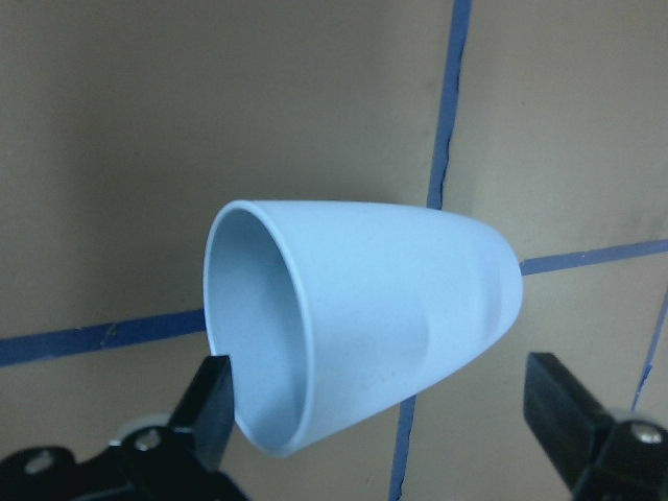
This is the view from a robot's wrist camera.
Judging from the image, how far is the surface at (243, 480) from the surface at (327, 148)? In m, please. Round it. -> 0.16 meters.
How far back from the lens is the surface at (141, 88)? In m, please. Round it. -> 0.16 meters.
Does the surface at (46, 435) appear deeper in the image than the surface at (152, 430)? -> Yes.
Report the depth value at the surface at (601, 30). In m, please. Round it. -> 0.26 meters.
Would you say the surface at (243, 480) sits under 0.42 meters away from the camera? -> Yes.
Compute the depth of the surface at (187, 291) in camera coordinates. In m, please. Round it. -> 0.19 meters.
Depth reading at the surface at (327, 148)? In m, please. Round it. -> 0.20 meters.
